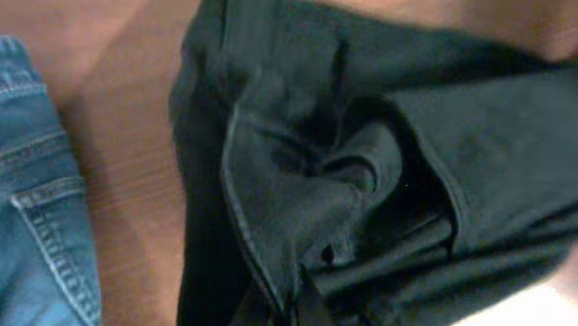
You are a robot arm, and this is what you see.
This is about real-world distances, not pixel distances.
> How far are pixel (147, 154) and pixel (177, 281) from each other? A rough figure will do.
Approximately 0.11 m
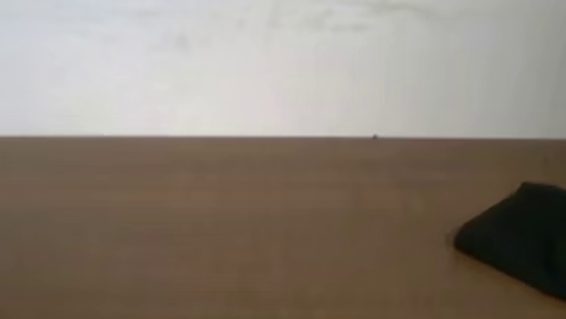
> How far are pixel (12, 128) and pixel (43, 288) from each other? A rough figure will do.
Approximately 0.28 m
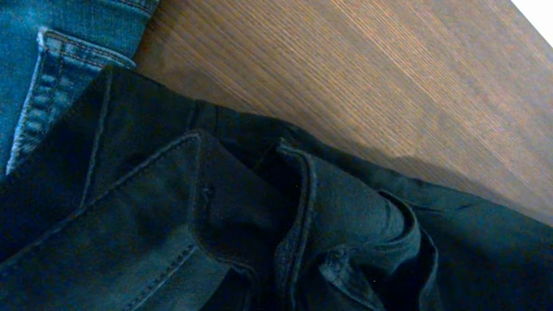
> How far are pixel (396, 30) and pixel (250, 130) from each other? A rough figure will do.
Approximately 0.15 m
